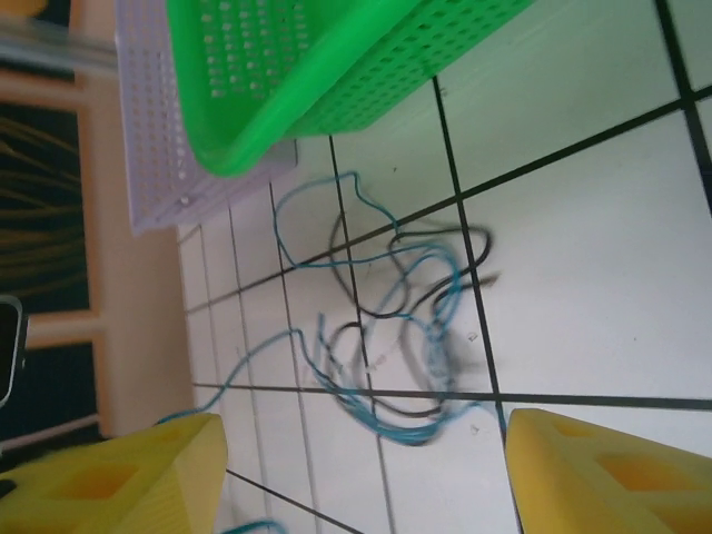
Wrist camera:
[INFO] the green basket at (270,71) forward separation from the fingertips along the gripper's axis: 24.0 cm.
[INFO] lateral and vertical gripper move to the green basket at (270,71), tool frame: 5.7 cm to the left and 6.2 cm up.
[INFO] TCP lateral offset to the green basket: 5.7 cm to the left.
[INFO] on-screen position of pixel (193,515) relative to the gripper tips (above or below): Below.
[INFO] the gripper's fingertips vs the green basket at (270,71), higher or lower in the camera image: Lower.
